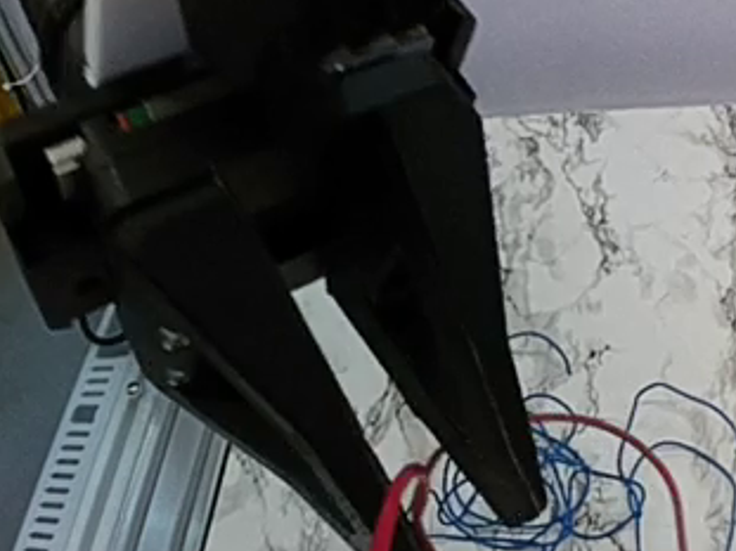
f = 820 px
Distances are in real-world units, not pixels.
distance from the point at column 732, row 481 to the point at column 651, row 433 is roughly five centimetres
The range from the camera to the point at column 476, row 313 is fifteen centimetres.
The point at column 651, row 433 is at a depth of forty-three centimetres.
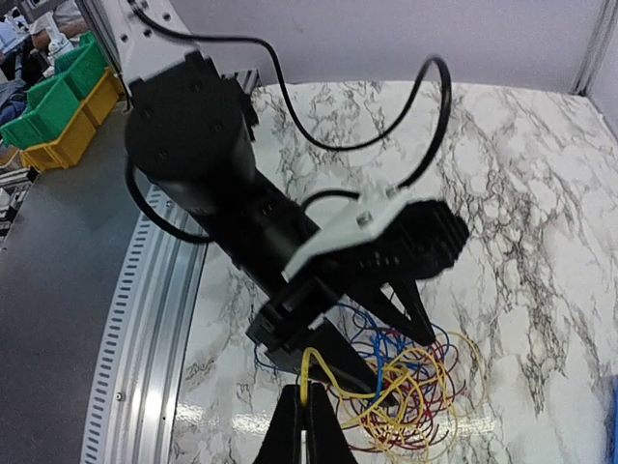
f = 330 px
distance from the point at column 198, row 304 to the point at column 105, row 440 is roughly twenty-one centimetres
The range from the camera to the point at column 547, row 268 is thirty-three centimetres.
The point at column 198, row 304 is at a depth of thirty-seven centimetres.
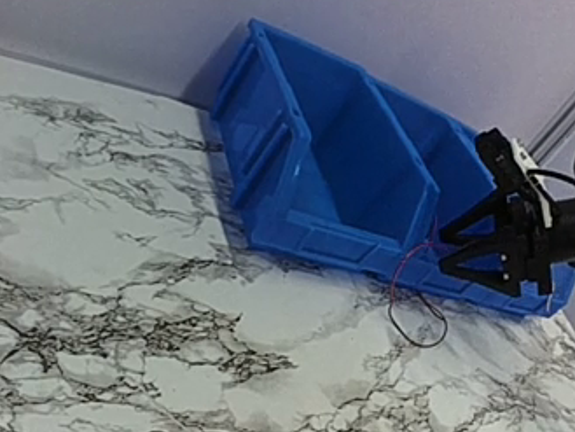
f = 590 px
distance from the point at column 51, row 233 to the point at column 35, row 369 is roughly eleven centimetres
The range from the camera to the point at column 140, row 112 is fifty-six centimetres.
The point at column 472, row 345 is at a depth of sixty-one centimetres.
